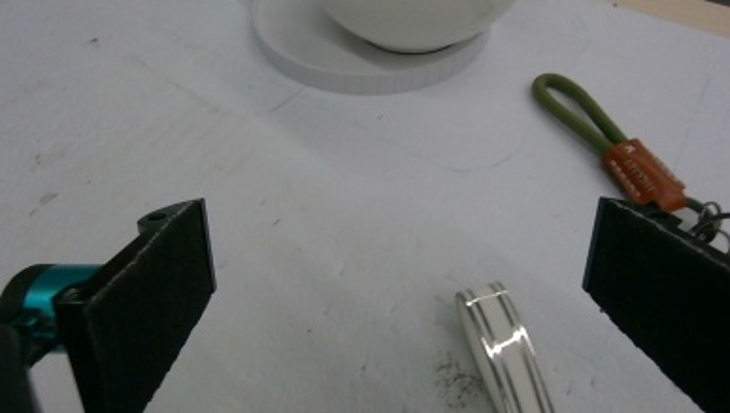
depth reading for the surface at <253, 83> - 10.2 in
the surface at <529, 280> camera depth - 7.1 in
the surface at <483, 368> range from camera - 6.2 in
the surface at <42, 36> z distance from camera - 11.7 in
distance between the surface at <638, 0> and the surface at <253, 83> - 11.9 in
